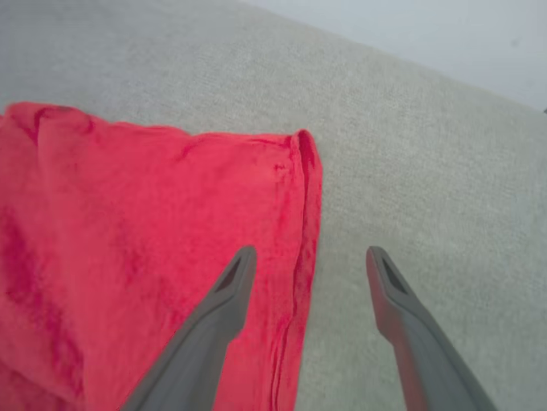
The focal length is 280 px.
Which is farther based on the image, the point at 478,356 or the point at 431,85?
the point at 431,85

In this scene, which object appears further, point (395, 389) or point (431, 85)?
point (431, 85)

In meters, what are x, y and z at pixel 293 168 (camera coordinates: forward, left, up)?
(0.215, -0.015, 0.028)

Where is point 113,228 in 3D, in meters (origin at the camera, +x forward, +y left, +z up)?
(0.200, 0.106, -0.015)

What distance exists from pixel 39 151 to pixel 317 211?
8.27 inches

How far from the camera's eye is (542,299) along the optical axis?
0.592ft

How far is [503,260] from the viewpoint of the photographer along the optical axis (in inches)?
7.46

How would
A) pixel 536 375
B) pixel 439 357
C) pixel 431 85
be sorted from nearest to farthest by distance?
pixel 439 357 < pixel 536 375 < pixel 431 85

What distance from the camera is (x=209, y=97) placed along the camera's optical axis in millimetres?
247

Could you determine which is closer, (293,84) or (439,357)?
(439,357)

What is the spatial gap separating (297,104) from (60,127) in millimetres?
186

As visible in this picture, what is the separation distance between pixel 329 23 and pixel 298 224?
36.6 centimetres

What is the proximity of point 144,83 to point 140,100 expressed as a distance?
0.019 metres

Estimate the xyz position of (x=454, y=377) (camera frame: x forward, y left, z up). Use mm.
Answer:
(55, -39, -37)

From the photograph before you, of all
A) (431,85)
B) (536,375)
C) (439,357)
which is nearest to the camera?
(439,357)

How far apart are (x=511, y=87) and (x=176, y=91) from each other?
45.1 cm

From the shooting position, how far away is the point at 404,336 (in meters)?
0.069

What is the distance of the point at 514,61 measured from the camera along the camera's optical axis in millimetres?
335

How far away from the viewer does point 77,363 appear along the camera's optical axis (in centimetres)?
17.2

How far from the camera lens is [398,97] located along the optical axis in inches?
9.61

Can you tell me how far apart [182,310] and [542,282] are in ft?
0.838

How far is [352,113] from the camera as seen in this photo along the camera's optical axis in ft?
0.778

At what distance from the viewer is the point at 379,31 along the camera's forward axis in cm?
38.9
